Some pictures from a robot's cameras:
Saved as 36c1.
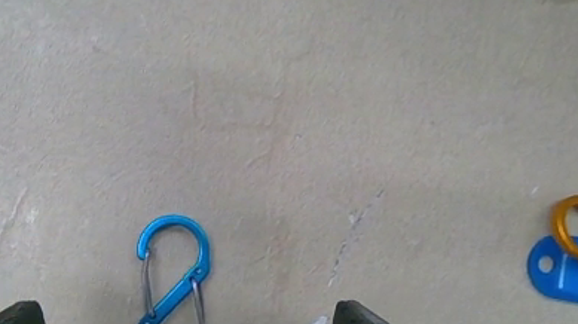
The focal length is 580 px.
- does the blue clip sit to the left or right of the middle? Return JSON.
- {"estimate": "left"}
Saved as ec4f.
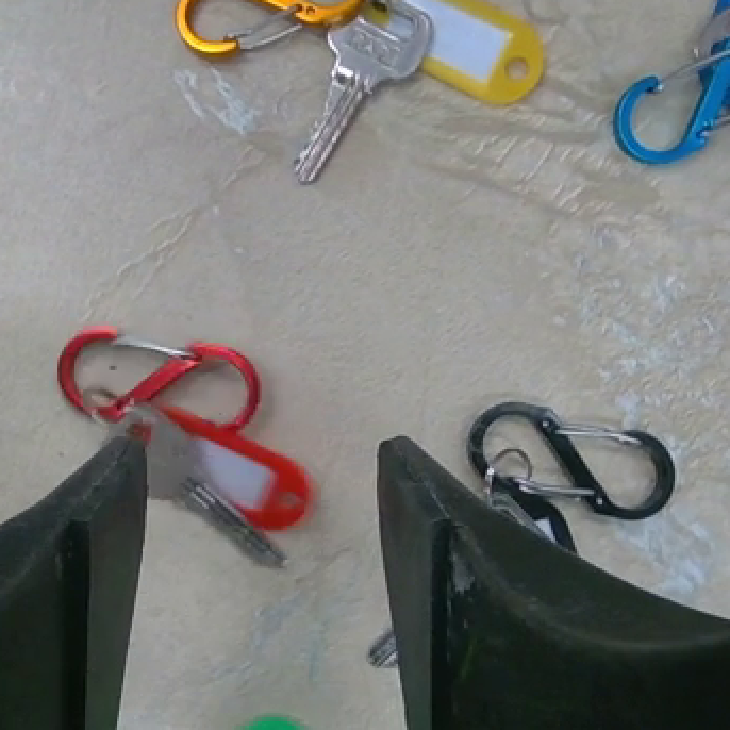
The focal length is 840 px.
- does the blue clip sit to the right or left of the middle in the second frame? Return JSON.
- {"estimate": "right"}
